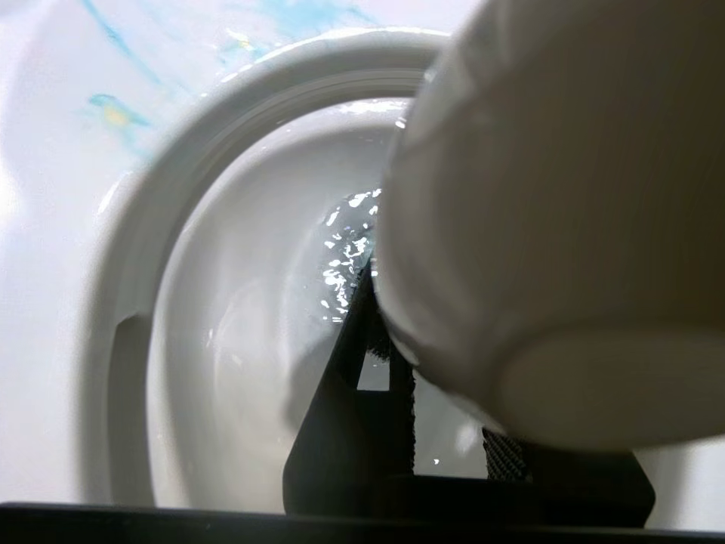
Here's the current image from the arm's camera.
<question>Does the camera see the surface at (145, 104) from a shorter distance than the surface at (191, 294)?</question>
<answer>Yes.</answer>
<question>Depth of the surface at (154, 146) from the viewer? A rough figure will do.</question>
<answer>23 cm.</answer>
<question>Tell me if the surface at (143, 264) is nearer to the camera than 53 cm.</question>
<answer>Yes.</answer>
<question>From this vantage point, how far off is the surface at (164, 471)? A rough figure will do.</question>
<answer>29 cm.</answer>
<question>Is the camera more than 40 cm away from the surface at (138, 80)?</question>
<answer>No.</answer>
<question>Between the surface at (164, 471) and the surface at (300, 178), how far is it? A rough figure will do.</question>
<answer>20 cm.</answer>
